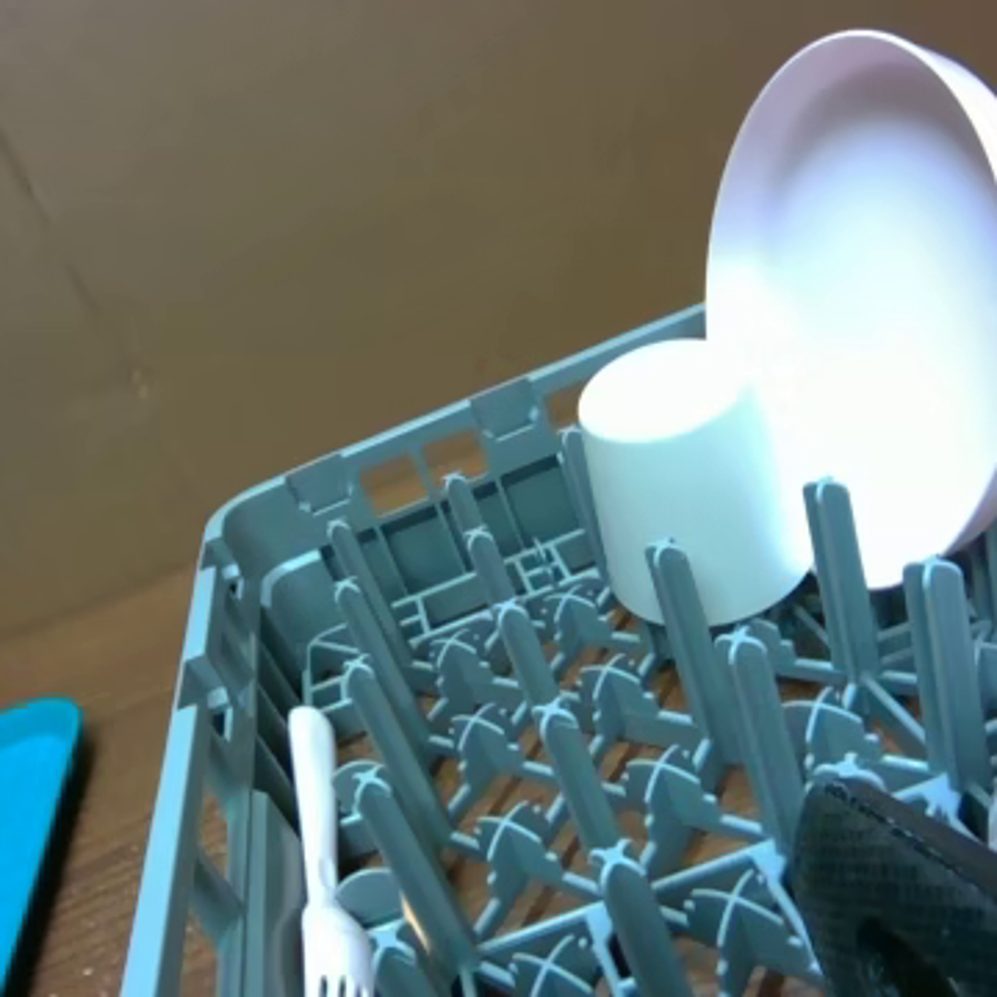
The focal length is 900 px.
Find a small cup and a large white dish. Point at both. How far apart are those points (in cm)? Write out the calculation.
Small cup: pixel (693, 480), depth: about 29.4 cm
Large white dish: pixel (884, 239), depth: about 30.1 cm
Gap in the image plane: about 10.6 cm
Depth gap = 30.1 - 29.4 = 0.7 cm
Straight-line distance = sqrt(gap in the image plane^2 + depth gap^2) = sqrt(10.6^2 + 0.7^2) = 10.6 cm
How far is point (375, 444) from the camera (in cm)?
42.3
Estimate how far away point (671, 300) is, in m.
0.58
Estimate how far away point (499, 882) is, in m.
0.28
